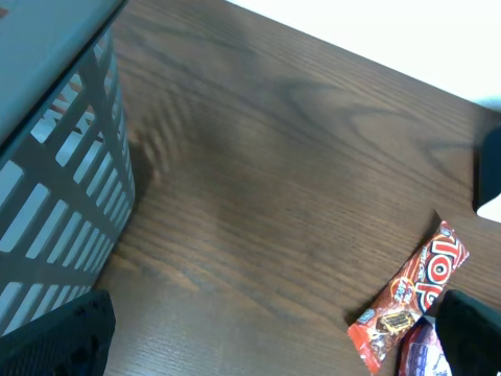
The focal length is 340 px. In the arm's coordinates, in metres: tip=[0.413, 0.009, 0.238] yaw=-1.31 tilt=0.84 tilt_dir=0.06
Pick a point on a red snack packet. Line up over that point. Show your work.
Red snack packet: at (408, 296)
Spot straight below the gripper: (214, 313)
Offset right in the image ≈ 0.194 m
Offset up in the image ≈ 0.019 m
Image right, in the arm's axes = (cos(yaw), sin(yaw)) = (cos(-1.31), sin(-1.31)) = (0.258, -0.966)
Image up, in the arm's axes = (-sin(yaw), cos(yaw)) = (0.966, 0.258)
Move = offset right × image right + offset up × image up = 0.194 × (0.258, -0.966) + 0.019 × (0.966, 0.258) = (0.068, -0.183) m
Goal = tip + move = (0.413, 0.009) + (0.068, -0.183) = (0.481, -0.174) m
Length of the move = √(0.068² + (-0.183)²) = 0.195 m
Lined up to begin with (within 0.02 m)? 0.195 ≥ 0.02, so no
